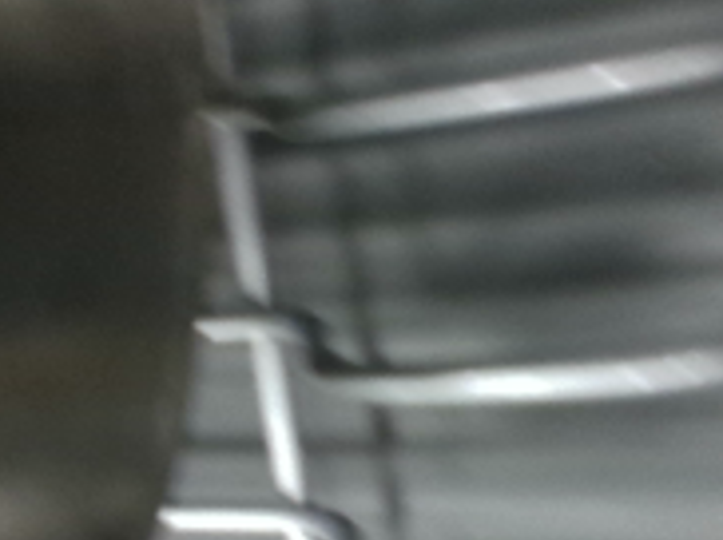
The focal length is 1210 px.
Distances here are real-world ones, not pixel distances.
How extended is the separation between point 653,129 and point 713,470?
0.049m

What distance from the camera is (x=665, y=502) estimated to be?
178 millimetres

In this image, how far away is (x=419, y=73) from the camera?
178mm

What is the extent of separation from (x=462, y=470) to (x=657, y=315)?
4.0cm

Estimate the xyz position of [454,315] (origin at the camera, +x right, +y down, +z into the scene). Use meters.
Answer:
(0.014, 0.007, 0.185)

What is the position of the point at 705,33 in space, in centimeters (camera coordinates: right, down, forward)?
(4.4, -3.0, 16.1)

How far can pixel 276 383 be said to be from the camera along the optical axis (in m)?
0.176

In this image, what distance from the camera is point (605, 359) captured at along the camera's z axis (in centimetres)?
17.7

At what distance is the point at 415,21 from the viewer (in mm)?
176

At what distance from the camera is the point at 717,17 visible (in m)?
0.160

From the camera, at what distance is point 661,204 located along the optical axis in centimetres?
16.9

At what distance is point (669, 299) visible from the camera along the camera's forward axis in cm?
17.2

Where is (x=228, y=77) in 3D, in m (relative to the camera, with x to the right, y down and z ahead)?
(-0.021, -0.030, 0.189)

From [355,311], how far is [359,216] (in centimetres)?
1.5

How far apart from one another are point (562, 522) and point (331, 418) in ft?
0.132

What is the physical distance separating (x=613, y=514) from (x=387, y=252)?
0.052 meters

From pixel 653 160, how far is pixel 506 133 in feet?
0.068

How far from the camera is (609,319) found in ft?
0.576
